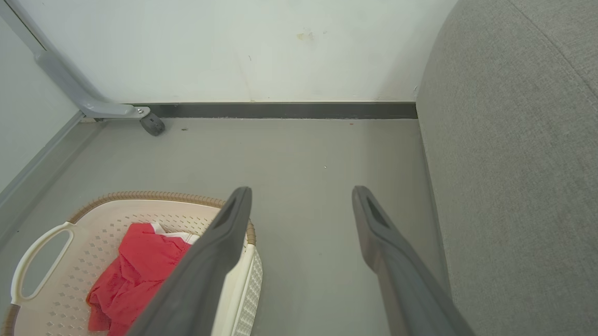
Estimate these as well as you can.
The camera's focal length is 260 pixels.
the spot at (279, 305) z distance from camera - 39 cm
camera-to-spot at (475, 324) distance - 20 cm
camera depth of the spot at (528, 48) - 21 cm
